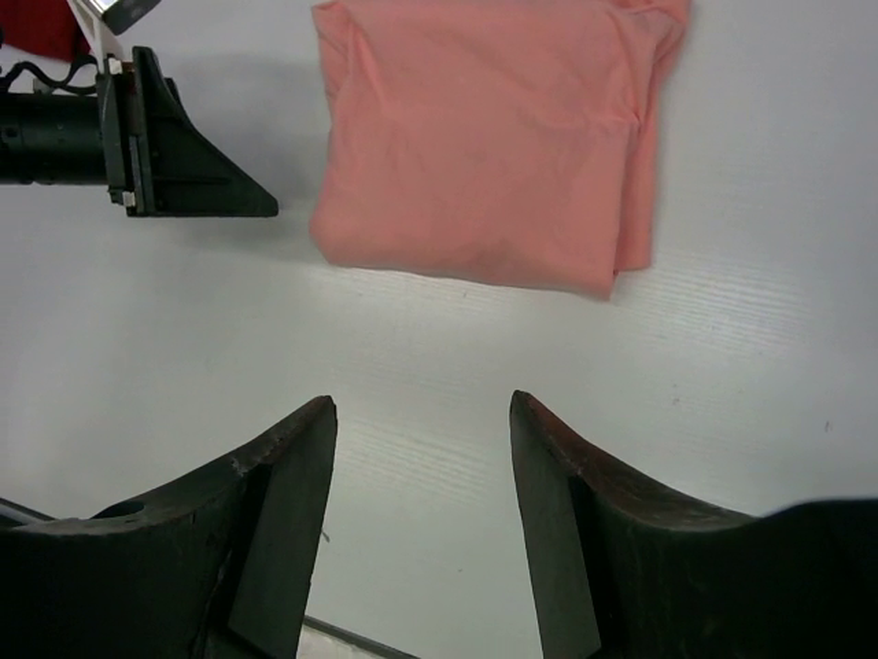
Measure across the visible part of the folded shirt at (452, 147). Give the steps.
Physical size ≈ 23.5 cm
Edge pixels: (329, 146), (654, 150)
Size in the image = √((654 - 329)² + (150 - 146)²) = 325 px
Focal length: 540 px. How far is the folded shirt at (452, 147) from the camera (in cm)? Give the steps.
Distance = focal length · physical size / size in the image = 540 · 23.5 / 325 = 39.0 cm
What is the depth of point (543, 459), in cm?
10.0
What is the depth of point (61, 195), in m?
0.526
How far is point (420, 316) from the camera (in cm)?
41.9
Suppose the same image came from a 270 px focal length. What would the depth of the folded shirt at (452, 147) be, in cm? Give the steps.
Distance = focal length · physical size / size in the image = 270 · 23.5 / 325 = 19.5 cm
